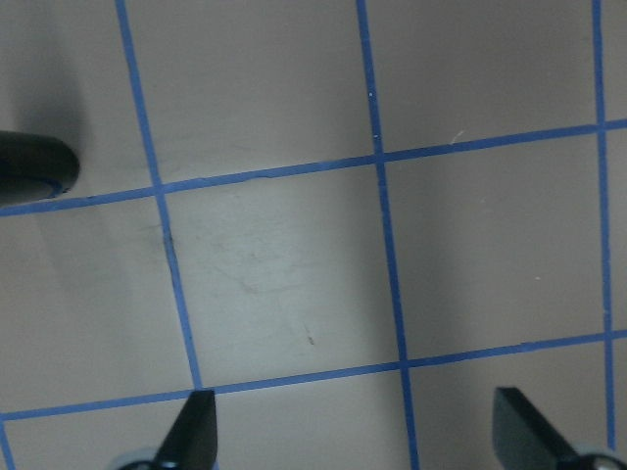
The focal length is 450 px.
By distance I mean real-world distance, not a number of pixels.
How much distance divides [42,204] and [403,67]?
1.346 feet

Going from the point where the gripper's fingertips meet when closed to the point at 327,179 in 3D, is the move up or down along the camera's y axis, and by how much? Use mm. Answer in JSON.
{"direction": "up", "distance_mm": 117}

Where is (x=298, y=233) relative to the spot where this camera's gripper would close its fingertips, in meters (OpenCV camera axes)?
(-0.033, -0.059, 0.337)

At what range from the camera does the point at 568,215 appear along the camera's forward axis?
500 millimetres

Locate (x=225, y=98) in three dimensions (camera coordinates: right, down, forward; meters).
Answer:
(-0.096, -0.142, 0.472)

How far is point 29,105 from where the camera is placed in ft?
1.542

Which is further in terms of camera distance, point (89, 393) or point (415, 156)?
point (89, 393)

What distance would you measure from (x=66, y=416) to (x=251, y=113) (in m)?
0.412

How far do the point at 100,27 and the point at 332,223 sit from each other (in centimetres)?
31.1

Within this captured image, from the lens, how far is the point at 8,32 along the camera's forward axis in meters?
0.457

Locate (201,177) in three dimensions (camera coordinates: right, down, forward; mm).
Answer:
(-125, -61, 485)

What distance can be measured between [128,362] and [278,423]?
0.187m

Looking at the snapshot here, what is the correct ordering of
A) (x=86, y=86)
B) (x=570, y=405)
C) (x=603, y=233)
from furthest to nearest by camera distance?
(x=570, y=405)
(x=603, y=233)
(x=86, y=86)

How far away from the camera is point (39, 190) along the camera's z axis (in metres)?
0.420

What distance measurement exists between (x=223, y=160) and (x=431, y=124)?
0.734ft

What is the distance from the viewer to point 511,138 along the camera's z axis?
484 millimetres

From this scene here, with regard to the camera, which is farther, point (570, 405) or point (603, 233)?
point (570, 405)

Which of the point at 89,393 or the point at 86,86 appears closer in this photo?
the point at 86,86

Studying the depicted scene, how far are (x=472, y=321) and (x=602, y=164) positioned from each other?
221mm

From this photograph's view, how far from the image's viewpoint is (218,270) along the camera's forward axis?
50.3 cm

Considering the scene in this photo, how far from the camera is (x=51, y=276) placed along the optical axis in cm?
50.0

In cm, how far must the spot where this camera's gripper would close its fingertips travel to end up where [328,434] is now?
41.9

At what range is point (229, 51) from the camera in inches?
18.28

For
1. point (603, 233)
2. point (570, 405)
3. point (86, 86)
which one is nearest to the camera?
point (86, 86)

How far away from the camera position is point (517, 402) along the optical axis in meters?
0.132

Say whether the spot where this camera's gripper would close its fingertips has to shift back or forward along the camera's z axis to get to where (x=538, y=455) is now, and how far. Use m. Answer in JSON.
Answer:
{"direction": "back", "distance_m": 0.045}

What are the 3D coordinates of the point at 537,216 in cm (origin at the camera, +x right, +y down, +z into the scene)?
(24.2, -1.9, 49.9)
